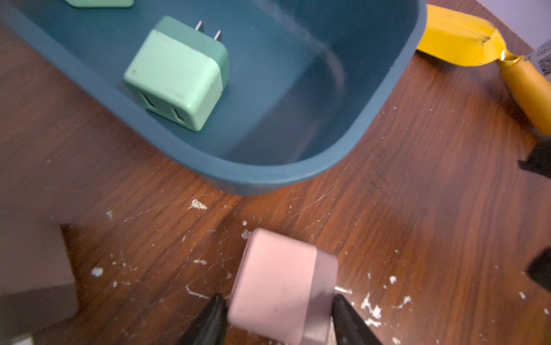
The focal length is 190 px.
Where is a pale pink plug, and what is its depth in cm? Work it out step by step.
Location: (285, 279)
Edge pixels: (237, 274), (331, 304)
Size in the image = √((331 − 237)² + (304 − 274)²) = 99 px
True size ≈ 4.4 cm
Distance = focal length × true size ÷ size in the image = 190 × 4.4 ÷ 99 = 8.4 cm
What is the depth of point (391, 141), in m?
0.16
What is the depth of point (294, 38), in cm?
15.6
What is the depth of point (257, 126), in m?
0.13
